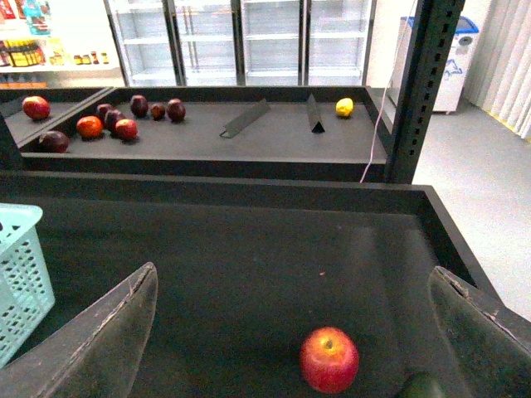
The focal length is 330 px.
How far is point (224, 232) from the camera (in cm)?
74.4
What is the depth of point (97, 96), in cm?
144.4
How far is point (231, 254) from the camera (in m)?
0.69
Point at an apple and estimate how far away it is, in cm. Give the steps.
Position in the image: (329, 359)
Endpoints: (300, 360), (358, 360)
Size in pixels = 358 − 300 = 58 px
Actual size ≈ 7.7 cm
Depth = focal length × actual size ÷ size in pixels = 330 × 7.7 ÷ 58 = 43.8 cm
